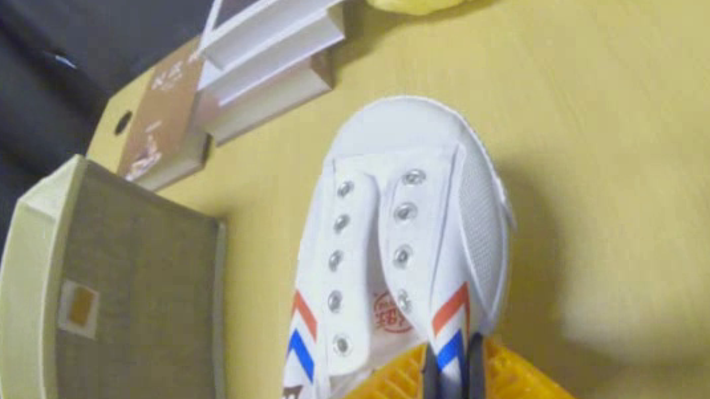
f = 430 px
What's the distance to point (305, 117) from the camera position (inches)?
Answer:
I'd say 17.5 inches.
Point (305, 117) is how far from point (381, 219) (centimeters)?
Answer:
It comes to 30.8 centimeters.
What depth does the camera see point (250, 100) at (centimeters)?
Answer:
I'd estimate 45.8 centimeters.
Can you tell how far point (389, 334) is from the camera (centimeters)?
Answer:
Around 14.6 centimeters.
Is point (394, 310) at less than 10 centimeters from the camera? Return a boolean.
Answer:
false
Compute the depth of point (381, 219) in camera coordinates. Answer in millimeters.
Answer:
Maybe 163 millimeters.
